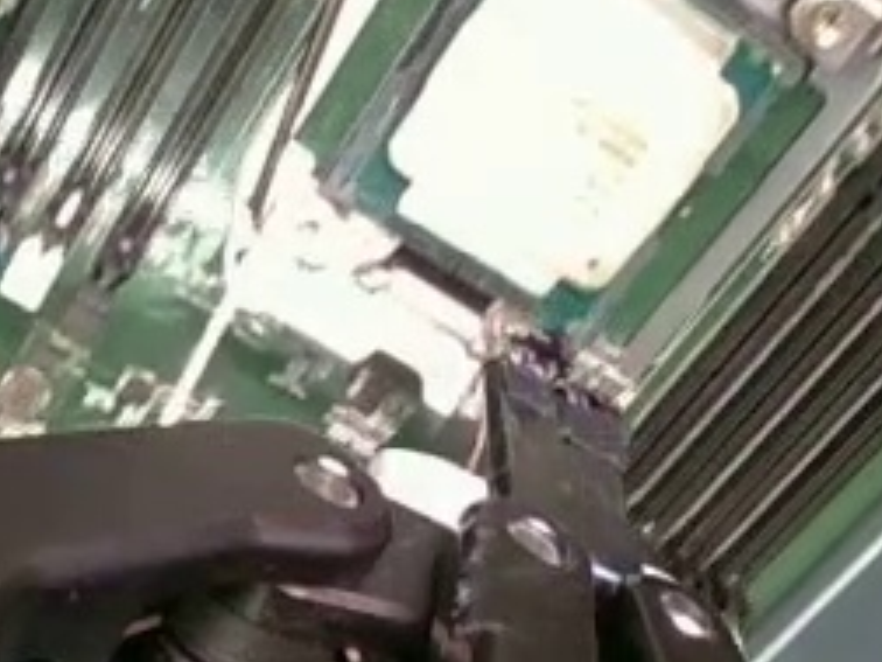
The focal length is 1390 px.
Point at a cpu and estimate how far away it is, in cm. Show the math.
Position in the image: (568, 106)
Opposite edges: (452, 44), (675, 202)
Size in pixels = sqrt((675 - 452)^2 + (202 - 44)^2) = 273 px
True size: about 4.2 cm
Distance from the camera = focal length * true size / size in pixels = 1390 * 4.2 / 273 = 21.4 cm
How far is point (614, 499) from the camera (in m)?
0.149
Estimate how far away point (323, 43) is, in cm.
20.9
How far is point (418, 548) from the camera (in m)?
0.128
